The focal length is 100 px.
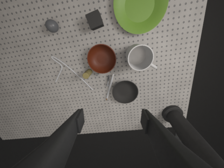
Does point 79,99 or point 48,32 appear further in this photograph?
point 79,99

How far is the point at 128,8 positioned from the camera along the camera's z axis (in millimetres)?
318

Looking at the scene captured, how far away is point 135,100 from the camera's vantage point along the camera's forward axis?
459 millimetres

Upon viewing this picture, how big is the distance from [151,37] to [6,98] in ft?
2.347

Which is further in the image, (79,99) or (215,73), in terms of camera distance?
(215,73)

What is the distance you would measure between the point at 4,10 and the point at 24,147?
8.476ft

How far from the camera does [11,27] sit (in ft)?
1.173

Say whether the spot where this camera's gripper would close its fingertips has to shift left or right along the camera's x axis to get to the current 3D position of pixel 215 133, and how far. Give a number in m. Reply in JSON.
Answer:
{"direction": "right", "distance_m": 1.662}

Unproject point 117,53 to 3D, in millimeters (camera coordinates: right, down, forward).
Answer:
(22, -115, 379)

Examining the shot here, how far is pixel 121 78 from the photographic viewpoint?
0.419m

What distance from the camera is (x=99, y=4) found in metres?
0.319

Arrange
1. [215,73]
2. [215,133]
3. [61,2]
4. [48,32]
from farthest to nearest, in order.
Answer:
[215,133] > [215,73] > [48,32] > [61,2]

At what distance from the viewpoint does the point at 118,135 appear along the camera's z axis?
1694mm

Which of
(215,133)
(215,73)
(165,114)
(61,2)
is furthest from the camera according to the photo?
(215,133)

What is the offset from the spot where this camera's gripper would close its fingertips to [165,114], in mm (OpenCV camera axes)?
(248, 105, 349)

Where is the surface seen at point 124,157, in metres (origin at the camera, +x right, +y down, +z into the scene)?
(0.243, 1.434, 1.927)

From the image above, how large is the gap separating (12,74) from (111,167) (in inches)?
97.23

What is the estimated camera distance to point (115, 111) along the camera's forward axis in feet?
1.598

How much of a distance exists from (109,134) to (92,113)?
1392 mm

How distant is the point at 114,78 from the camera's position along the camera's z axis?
0.419 metres

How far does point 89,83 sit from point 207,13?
1362 millimetres

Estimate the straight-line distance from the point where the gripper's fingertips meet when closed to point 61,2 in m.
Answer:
0.406

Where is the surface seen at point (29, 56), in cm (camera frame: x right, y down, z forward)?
(-33.3, -11.1, 39.8)

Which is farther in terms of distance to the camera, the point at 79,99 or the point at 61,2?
the point at 79,99

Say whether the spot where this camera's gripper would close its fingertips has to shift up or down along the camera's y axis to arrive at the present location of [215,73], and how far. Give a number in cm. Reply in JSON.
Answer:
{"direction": "up", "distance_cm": 16.0}

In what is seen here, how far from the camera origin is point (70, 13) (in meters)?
0.333

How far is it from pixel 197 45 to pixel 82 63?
0.435m
